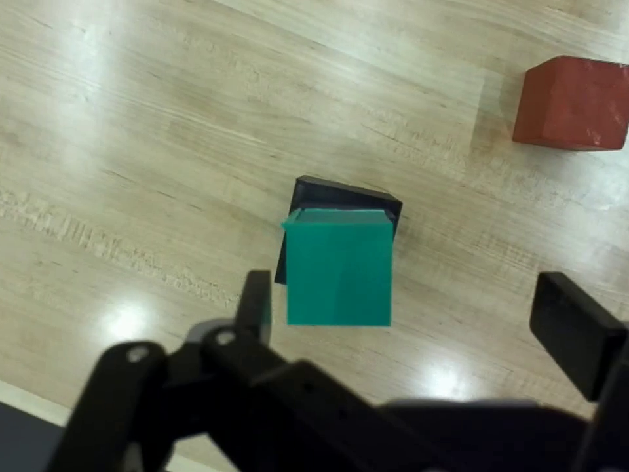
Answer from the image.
[request] I need to know: is the point at (291,22) over 29 inches from the camera? Return a boolean.
[reply] False
[request] Less than 8.5 inches from the camera: is that where the point at (312,370) is? Return a boolean.
[reply] True
[request] Report the depth value at the point at (112,248).
[reply] 15.2 inches
